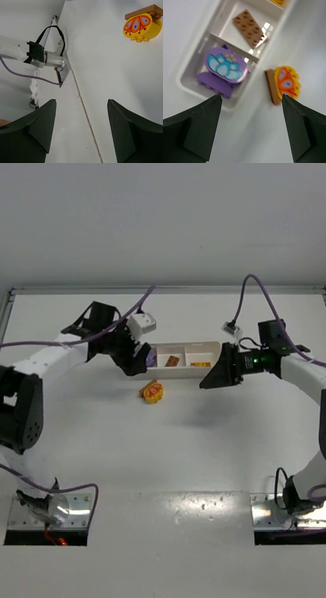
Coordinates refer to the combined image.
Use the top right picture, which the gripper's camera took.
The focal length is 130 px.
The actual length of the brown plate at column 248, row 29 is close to 5.9 cm.
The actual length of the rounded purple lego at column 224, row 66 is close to 6.1 cm.
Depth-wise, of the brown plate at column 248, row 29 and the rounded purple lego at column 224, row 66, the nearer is the rounded purple lego.
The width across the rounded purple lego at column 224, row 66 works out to 4.0 cm.
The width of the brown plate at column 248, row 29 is 3.2 cm.
